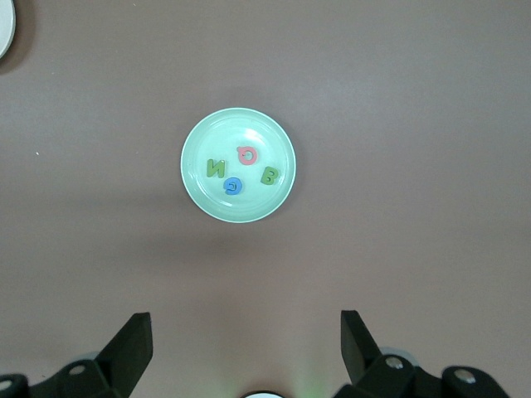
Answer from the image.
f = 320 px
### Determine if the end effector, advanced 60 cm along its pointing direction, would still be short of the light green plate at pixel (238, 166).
No

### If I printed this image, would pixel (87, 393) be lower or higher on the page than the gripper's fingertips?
Lower

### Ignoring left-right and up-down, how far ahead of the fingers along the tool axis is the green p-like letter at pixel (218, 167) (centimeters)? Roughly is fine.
42 cm

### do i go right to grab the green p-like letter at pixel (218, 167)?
No

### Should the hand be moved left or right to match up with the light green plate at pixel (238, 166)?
Left

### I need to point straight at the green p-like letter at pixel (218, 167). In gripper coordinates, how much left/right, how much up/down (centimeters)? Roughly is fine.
Left: 7 cm, up: 7 cm

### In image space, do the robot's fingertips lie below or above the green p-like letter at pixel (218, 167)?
Below

